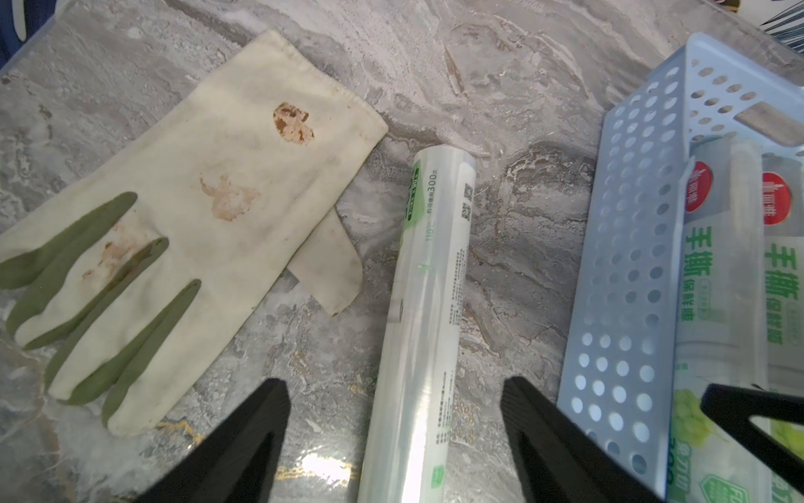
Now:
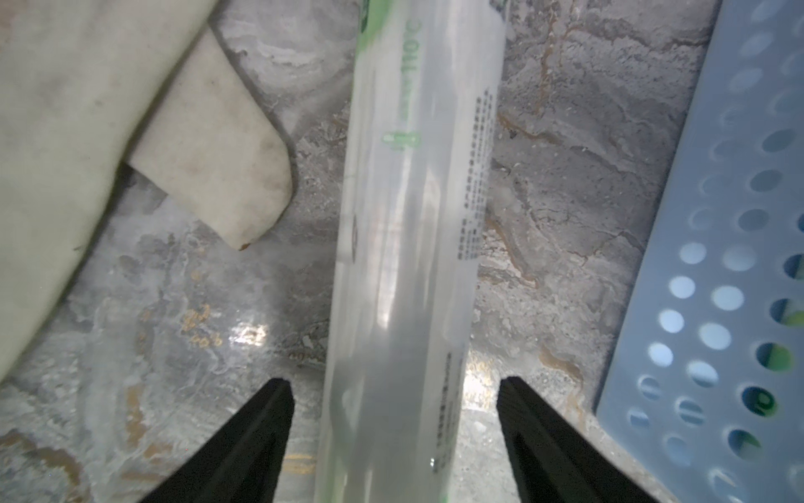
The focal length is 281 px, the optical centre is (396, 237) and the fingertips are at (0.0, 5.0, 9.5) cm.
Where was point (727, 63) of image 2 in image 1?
[605, 231]
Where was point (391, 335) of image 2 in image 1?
[416, 358]
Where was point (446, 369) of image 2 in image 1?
[443, 380]
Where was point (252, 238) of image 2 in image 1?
[339, 310]
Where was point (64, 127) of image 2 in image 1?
[268, 248]
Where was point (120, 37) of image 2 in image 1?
[300, 212]
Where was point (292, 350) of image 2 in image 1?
[349, 383]
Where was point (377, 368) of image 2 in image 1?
[409, 377]
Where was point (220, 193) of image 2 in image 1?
[328, 285]
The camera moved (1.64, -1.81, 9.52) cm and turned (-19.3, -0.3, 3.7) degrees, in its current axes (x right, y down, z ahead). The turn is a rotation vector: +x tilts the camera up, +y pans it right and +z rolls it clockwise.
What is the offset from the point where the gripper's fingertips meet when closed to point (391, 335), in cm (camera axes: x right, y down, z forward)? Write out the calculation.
Same point in image 1: (416, 358)
Lens distortion: small, but non-square pixels can throw off triangulation
Depth ≈ 7.7 cm
Right of the camera ≈ -0.1 cm
Down from the camera ≈ 2.5 cm
From the fingertips = (right, down, depth) − fingertips = (-0.1, 2.5, 7.7) − (0.0, 5.0, 9.5) = (-0.1, -2.5, -1.8) cm
Would closing now pinch that exact spot? no
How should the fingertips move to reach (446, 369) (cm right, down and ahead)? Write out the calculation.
Same point in image 1: (443, 380)
Lens distortion: small, but non-square pixels can throw off triangulation
Depth ≈ 8.1 cm
Right of the camera ≈ 1.4 cm
Down from the camera ≈ 3.6 cm
From the fingertips = (right, down, depth) − fingertips = (1.4, 3.6, 8.1) − (0.0, 5.0, 9.5) = (1.4, -1.4, -1.4) cm
Would closing now pinch that exact spot? no
